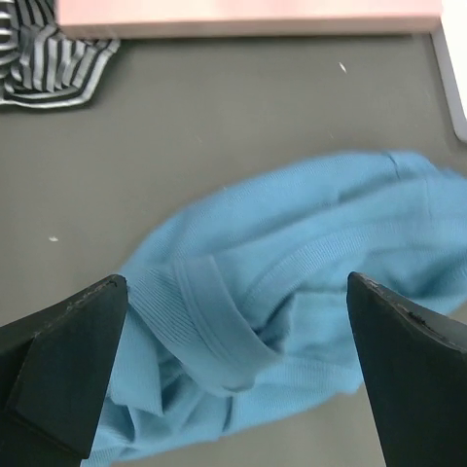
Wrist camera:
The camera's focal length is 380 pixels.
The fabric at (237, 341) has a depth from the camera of 164 mm.
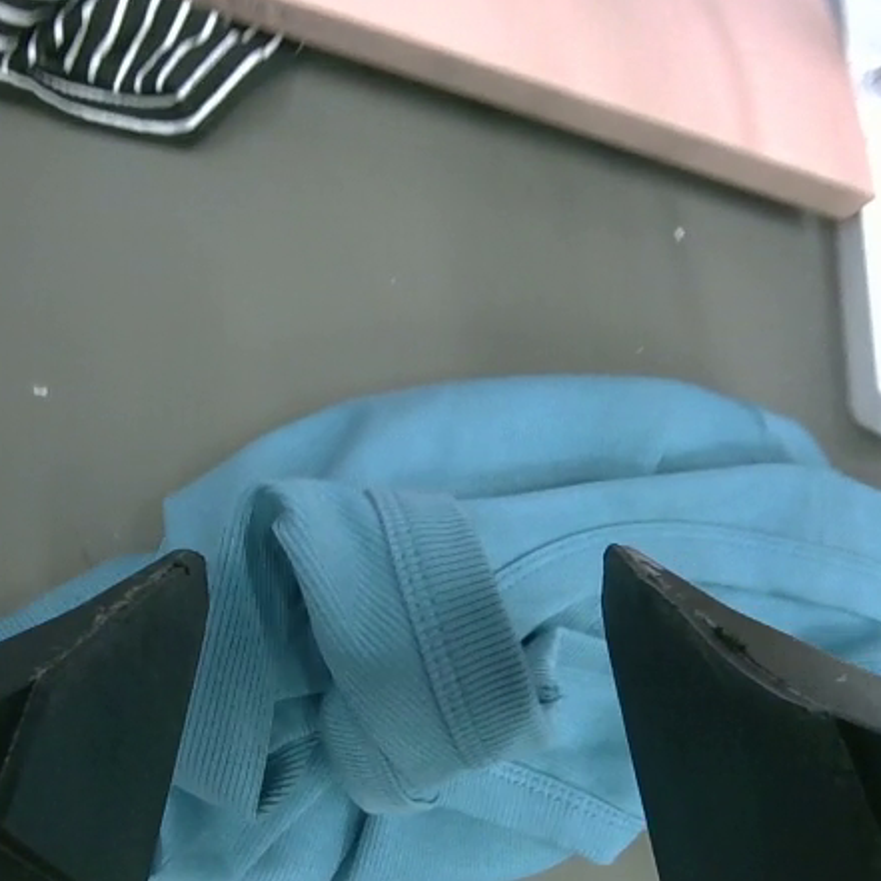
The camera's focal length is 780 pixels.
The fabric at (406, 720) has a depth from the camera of 156 mm.
